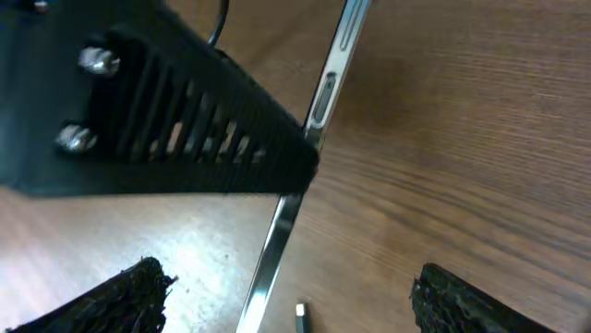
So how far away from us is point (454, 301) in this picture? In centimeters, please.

7.3cm.

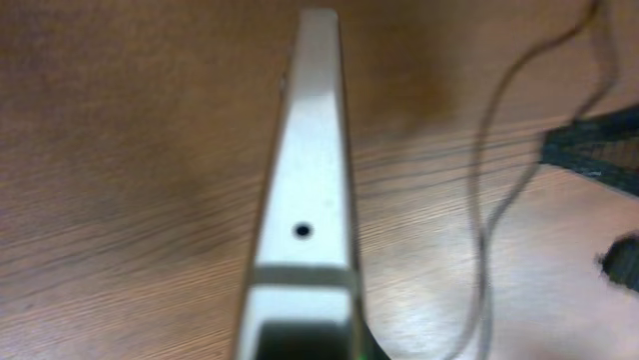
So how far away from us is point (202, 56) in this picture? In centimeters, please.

18.5cm.

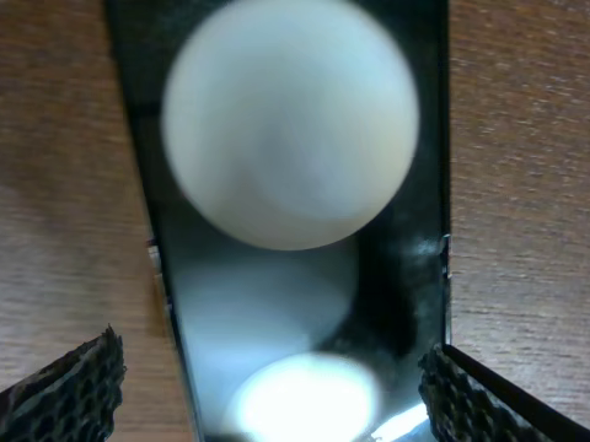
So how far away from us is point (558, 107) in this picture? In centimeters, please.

10.1cm.

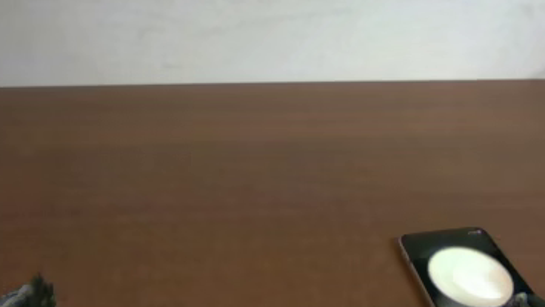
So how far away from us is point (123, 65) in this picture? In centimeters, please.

59.4cm.

